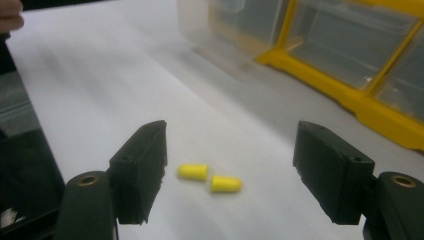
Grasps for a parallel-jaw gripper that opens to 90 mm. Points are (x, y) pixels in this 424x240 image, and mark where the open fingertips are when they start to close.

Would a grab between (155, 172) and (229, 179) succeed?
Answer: No

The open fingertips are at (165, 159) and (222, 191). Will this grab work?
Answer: No

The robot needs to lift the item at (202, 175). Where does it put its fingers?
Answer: [[190, 192], [194, 159]]

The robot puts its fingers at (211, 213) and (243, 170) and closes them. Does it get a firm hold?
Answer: Yes

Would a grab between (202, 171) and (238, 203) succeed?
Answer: No

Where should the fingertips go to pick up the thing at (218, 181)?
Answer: [[224, 206], [225, 170]]

